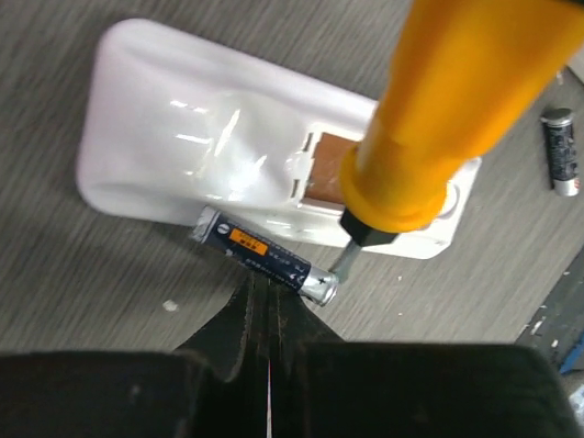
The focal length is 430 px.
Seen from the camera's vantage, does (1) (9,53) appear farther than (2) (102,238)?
No

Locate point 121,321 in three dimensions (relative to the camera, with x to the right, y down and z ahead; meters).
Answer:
(-0.054, 0.032, 0.134)

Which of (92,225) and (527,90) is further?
(92,225)

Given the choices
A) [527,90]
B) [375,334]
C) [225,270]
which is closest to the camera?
[527,90]

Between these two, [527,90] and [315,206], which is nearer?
[527,90]

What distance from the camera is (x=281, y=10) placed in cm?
12.6

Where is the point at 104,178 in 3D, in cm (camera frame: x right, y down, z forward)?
(-4.6, -1.0, 10.5)

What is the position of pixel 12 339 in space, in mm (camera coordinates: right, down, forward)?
(-81, 35, 121)

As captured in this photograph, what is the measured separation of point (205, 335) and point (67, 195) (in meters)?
0.060

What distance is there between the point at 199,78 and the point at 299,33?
0.134 ft

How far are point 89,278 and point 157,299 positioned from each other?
2.2 cm

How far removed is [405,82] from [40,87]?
0.095 metres

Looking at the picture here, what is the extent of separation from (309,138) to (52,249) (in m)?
0.079

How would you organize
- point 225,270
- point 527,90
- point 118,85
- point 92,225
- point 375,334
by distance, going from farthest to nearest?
point 375,334 > point 225,270 > point 92,225 > point 118,85 > point 527,90

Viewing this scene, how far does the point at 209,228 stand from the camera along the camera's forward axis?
0.382ft

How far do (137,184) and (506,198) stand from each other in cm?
16.5

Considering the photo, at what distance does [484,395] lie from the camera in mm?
32

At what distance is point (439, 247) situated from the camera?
16.4cm

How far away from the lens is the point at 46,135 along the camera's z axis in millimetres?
109

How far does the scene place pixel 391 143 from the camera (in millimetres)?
57

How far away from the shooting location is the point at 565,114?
188 millimetres

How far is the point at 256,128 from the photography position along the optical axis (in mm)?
115

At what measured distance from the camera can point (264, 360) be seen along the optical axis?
0.253 feet
